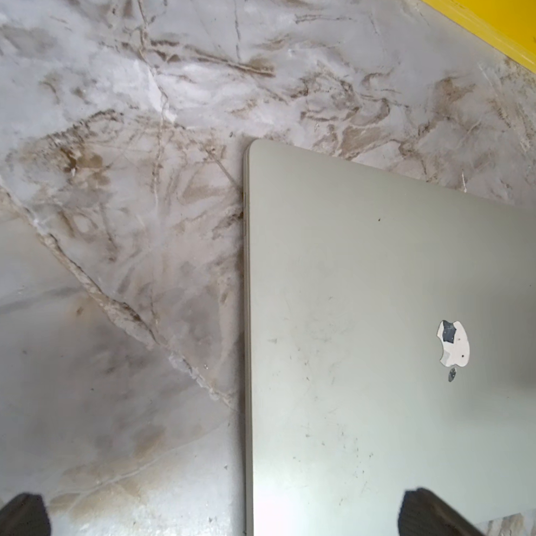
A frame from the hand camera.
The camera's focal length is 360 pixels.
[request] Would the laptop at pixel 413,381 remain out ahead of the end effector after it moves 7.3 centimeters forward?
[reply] yes
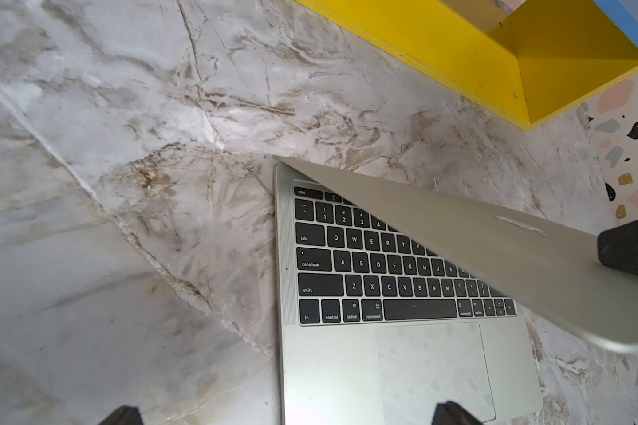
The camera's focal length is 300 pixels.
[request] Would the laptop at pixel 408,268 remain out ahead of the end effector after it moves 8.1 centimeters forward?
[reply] yes
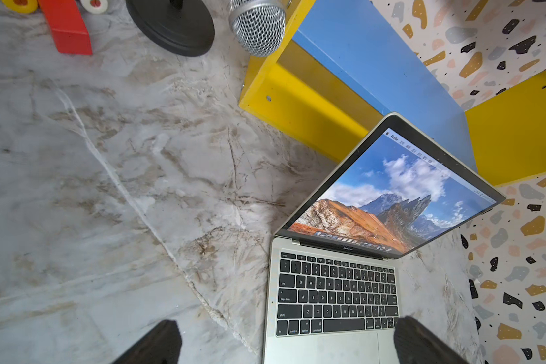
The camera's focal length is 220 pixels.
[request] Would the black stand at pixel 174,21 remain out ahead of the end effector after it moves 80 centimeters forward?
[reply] no
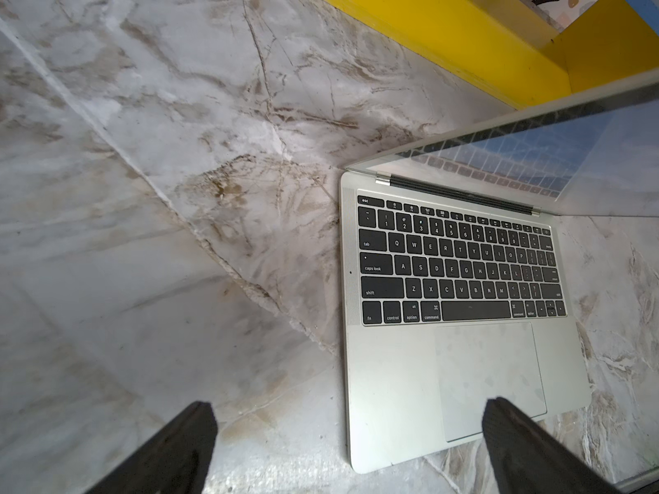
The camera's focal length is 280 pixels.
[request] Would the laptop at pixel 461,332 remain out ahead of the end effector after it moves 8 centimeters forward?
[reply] yes
